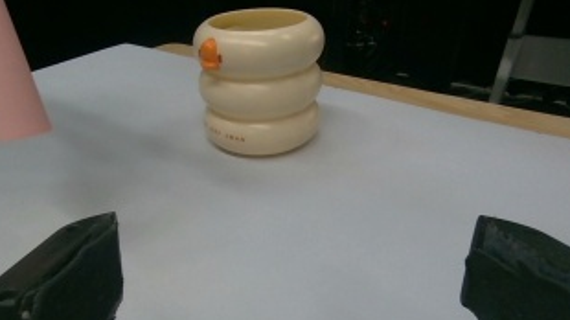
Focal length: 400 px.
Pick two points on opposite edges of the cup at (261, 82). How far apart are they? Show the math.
Physical size ≈ 9.6 cm
Edge pixels: (199, 82), (320, 82)
Size in pixels = 320 − 199 = 121 px
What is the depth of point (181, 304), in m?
0.215
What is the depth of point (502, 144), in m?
0.332
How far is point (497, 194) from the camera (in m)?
0.277
